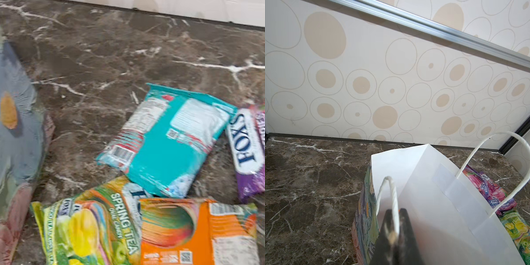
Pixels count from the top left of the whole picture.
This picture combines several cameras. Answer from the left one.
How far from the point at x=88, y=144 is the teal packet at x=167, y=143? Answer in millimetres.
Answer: 125
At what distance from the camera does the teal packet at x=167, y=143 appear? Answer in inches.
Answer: 14.6
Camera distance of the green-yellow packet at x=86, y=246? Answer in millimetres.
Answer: 304
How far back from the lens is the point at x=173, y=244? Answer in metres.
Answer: 0.290
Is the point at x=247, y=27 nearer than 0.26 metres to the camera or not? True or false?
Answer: False.
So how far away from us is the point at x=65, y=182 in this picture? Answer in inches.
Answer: 15.9
